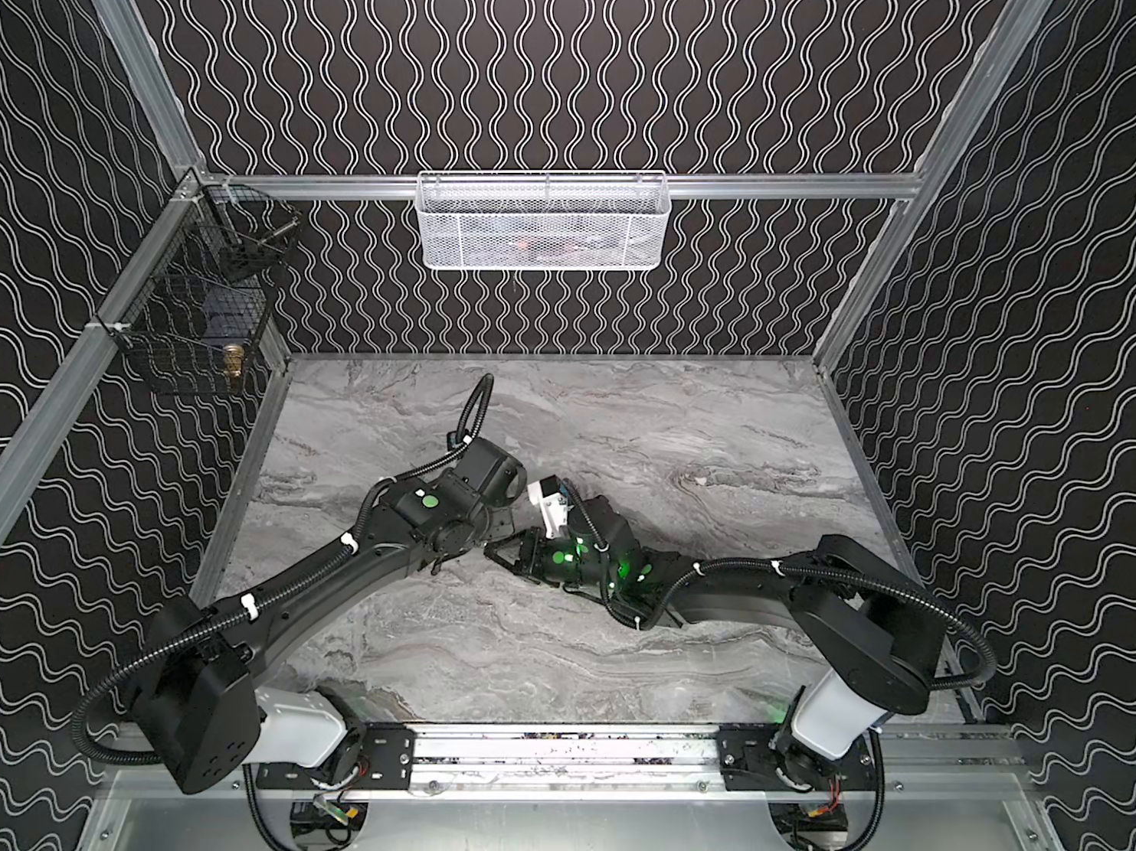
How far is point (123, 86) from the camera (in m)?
0.788
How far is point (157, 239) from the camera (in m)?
0.830
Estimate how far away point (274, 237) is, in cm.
92.8
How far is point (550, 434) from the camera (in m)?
1.099
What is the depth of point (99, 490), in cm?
74.0
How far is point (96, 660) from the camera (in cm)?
73.5
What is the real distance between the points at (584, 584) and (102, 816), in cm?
67.3
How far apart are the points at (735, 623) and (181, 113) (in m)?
1.032
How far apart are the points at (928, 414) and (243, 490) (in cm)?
119.6
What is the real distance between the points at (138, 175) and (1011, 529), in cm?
130.3
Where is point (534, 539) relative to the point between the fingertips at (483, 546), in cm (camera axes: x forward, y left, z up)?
-8.3, -7.0, 2.7
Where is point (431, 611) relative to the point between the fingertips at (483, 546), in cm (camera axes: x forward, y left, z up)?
7.0, 8.5, -11.6
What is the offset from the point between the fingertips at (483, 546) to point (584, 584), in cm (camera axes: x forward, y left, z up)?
-9.3, -13.3, -2.6
